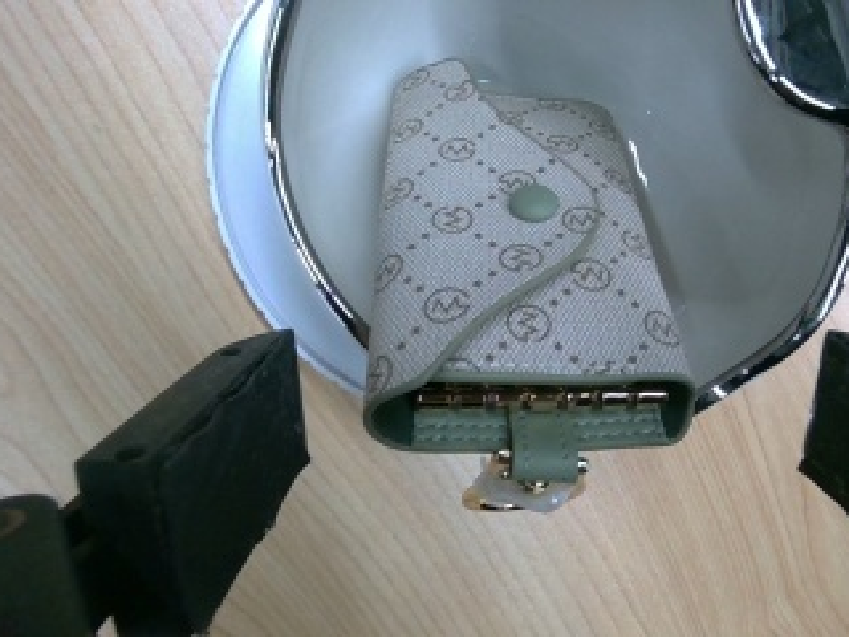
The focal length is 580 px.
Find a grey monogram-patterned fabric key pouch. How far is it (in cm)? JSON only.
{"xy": [529, 362], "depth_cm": 10.5}
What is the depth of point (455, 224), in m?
0.12
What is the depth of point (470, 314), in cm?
10.3
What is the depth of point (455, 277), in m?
0.11
